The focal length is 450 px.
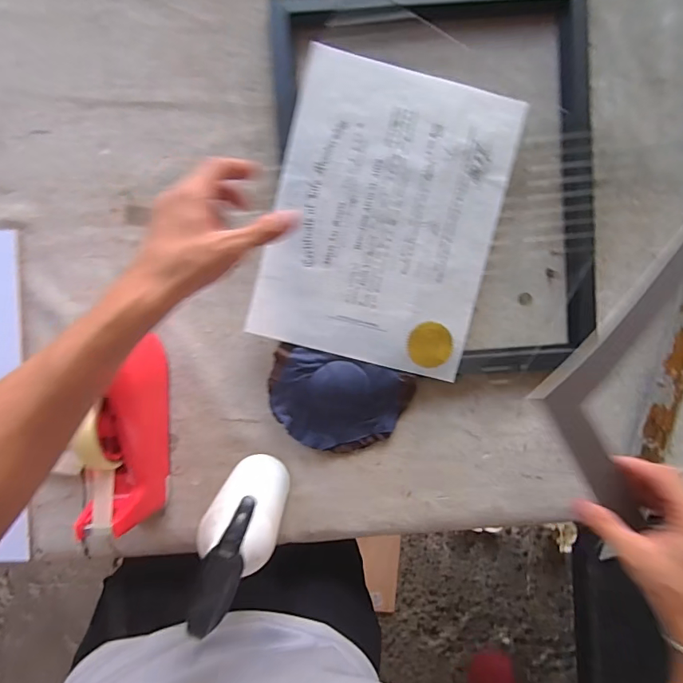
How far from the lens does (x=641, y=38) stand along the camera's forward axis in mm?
508

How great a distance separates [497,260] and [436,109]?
0.18 metres

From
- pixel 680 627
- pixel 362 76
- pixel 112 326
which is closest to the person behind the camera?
pixel 112 326

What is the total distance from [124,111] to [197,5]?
141 mm

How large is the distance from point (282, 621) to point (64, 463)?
11.85 inches

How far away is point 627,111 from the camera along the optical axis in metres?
0.51

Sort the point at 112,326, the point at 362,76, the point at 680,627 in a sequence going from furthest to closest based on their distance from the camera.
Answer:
1. the point at 362,76
2. the point at 680,627
3. the point at 112,326

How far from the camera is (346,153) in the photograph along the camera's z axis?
1.616 ft

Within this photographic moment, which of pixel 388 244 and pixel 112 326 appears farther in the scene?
pixel 388 244

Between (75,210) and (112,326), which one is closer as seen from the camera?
(112,326)

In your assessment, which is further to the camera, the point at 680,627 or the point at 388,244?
the point at 388,244

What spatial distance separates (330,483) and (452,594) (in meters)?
1.02

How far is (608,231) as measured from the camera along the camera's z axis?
1.711 feet

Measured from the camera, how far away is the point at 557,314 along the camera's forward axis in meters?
0.53

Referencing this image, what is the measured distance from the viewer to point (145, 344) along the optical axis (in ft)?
1.58

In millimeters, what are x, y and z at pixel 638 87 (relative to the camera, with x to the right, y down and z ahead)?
(338, -289, 510)

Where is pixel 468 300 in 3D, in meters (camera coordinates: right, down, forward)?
(0.143, -0.046, 0.504)

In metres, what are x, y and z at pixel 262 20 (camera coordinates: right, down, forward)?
(-0.087, -0.351, 0.491)

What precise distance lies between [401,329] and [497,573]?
114.1cm

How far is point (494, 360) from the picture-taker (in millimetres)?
515

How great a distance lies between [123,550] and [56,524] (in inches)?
3.29

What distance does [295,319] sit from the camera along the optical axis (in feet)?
1.64

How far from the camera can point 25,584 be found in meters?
1.32
